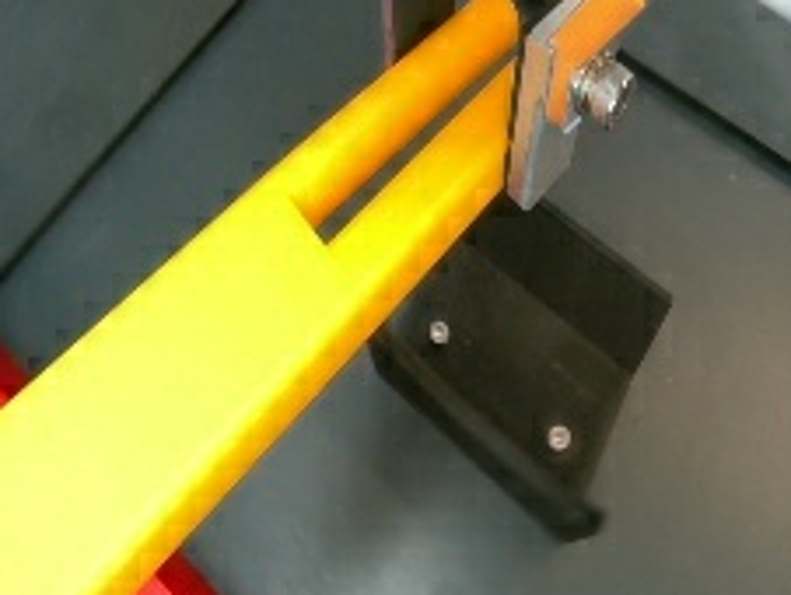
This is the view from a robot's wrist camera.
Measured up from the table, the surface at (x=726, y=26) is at 3.7 centimeters.
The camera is 30.3 centimeters above the table.
